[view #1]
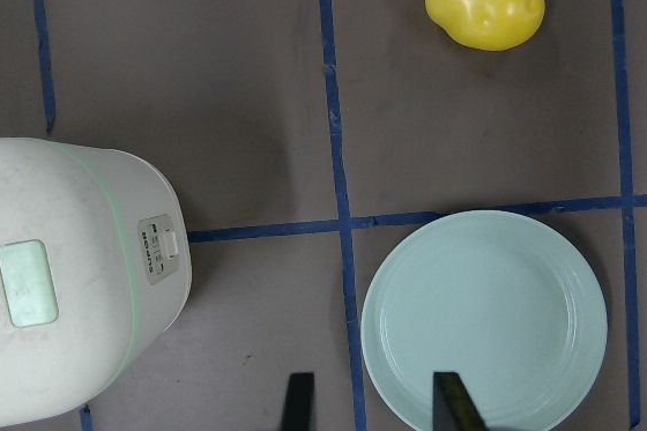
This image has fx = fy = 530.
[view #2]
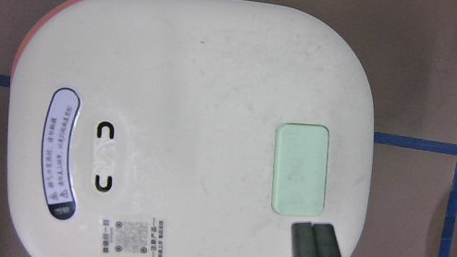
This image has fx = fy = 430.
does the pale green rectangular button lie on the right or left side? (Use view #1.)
Left.
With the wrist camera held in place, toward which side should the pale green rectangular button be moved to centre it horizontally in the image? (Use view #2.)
Left.
